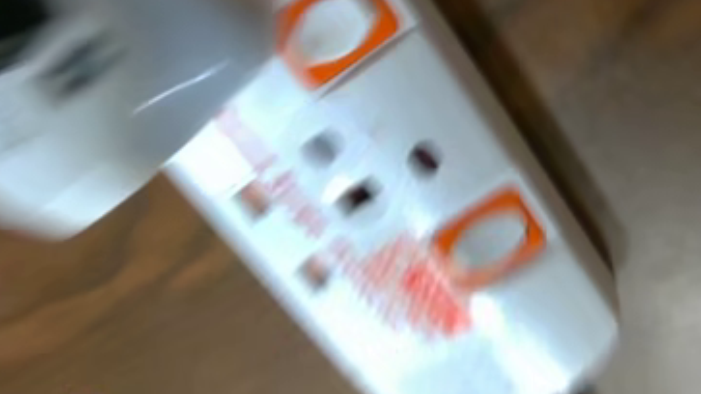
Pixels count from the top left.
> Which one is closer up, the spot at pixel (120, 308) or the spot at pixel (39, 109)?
the spot at pixel (39, 109)
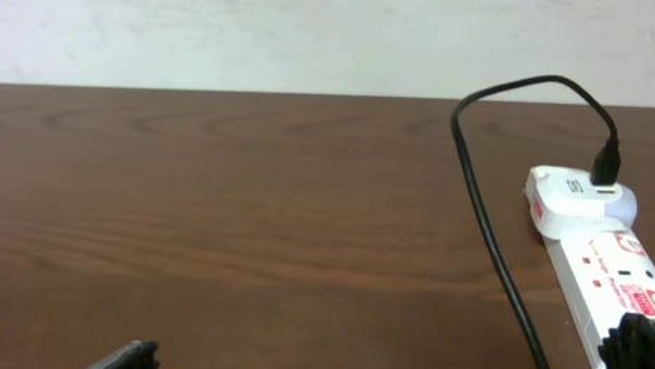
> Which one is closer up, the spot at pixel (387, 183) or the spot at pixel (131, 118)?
the spot at pixel (387, 183)
